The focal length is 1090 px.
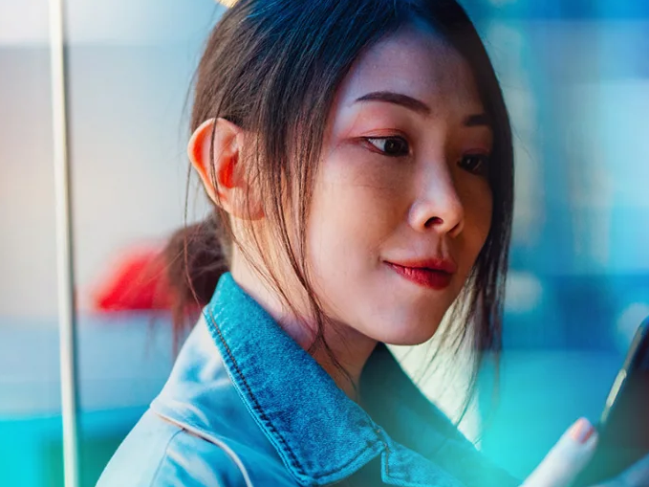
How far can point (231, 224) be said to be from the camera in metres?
0.87

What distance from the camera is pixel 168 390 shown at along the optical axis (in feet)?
2.53

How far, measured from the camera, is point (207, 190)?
844mm

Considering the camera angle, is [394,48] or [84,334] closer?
[394,48]

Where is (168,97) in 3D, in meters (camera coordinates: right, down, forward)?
(-0.15, -0.14, 1.07)

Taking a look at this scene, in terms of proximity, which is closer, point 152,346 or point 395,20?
point 395,20

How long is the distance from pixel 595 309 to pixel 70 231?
2.74 ft

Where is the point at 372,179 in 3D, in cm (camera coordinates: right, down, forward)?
(3, -5, 78)

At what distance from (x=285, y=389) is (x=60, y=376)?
343 millimetres

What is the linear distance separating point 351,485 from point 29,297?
0.46 metres

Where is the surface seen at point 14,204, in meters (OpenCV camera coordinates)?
(-0.31, -0.04, 1.09)

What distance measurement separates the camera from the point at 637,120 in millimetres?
1591

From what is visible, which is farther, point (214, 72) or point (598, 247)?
point (598, 247)

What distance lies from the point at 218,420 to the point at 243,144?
0.68 feet

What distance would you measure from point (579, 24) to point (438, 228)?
81 centimetres

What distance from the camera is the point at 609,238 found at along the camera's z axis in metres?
1.56

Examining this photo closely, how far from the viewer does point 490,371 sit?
1.35 meters

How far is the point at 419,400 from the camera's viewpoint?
0.98m

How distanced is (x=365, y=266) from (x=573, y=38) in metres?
0.76

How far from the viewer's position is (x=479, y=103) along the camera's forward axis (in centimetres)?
82

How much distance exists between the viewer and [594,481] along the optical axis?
0.71m

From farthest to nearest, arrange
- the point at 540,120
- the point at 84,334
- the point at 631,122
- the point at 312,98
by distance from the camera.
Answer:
the point at 631,122 > the point at 540,120 > the point at 84,334 > the point at 312,98

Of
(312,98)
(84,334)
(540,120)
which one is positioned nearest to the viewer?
(312,98)
